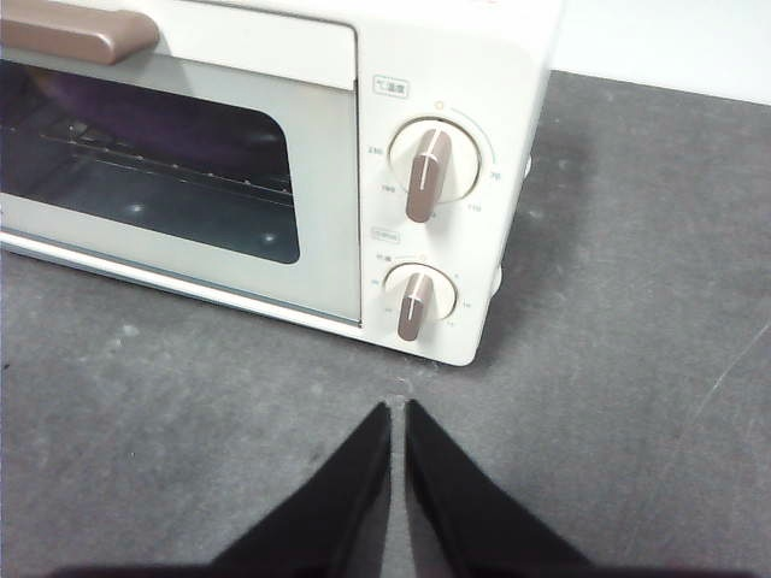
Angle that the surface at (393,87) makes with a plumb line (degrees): 0
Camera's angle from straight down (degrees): 44
